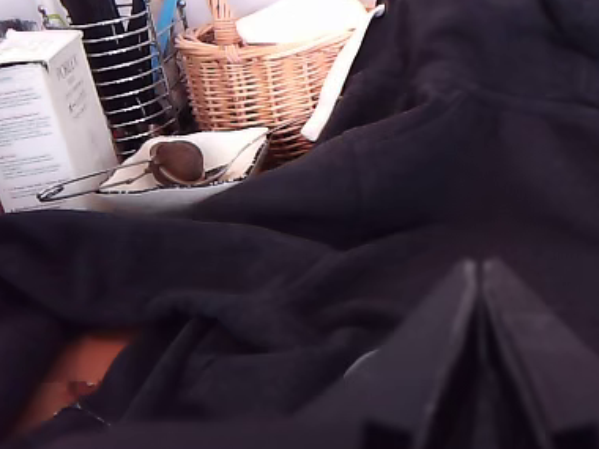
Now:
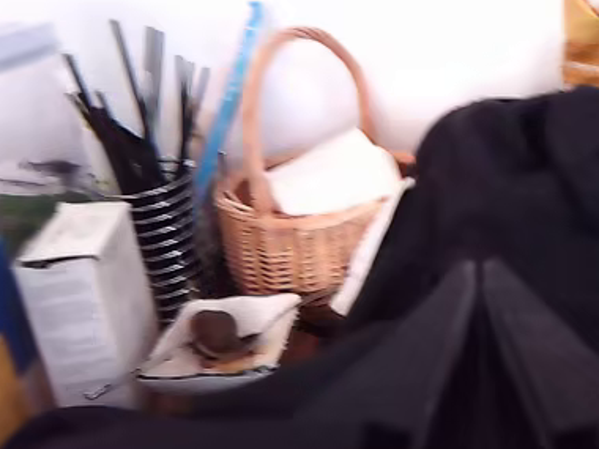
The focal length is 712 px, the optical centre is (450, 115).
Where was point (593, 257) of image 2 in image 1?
[573, 70]
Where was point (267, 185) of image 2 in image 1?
[231, 25]
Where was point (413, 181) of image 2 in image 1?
[383, 7]
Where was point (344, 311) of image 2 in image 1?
[315, 136]
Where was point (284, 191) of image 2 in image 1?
[249, 30]
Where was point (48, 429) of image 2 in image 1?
out of view
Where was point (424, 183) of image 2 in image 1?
[395, 7]
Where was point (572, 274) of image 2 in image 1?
[552, 86]
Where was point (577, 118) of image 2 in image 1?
out of view
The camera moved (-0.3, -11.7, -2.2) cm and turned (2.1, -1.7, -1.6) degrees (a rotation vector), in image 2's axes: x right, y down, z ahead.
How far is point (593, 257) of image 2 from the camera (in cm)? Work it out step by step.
In image 1: (573, 70)
Lens distortion: small
Without the rotation = (573, 70) rotated by (-2.1, 1.7, 1.6) degrees = (596, 100)
Disparity in y = 100 − 257 = -157 px
Pixels from centre = 100 − 115 = -15 px
Depth = (focal length × move down − pixels from centre × move ahead) ÷ disparity = (712 × (-11.7) − (-15) × (-2.2)) ÷ (-157) = (-8330.4 − 33) ÷ (-157) = -8363.4 ÷ (-157) = 53.3 cm
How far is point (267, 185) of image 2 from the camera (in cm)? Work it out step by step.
In image 1: (231, 25)
Lens distortion: small
Without the rotation = (231, 25) rotated by (-2.1, 1.7, 1.6) degrees = (257, 46)
Disparity in y = 46 − 185 = -139 px
Pixels from centre = 46 − 115 = -69 px
Depth = (focal length × move down − pixels from centre × move ahead) ÷ disparity = (712 × (-11.7) − (-69) × (-2.2)) ÷ (-139) = (-8330.4 − 151.8) ÷ (-139) = -8482.2 ÷ (-139) = 61.0 cm
